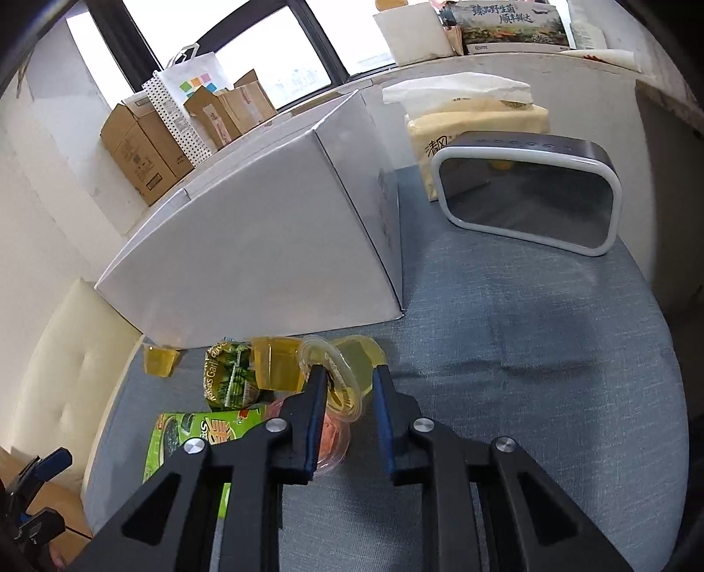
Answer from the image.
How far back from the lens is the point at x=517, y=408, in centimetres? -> 10.1
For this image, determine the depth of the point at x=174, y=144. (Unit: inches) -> 24.8
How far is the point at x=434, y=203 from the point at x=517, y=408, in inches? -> 7.6
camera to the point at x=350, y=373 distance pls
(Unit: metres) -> 0.120
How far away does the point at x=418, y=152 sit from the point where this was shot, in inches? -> 7.8
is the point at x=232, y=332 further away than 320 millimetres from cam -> no
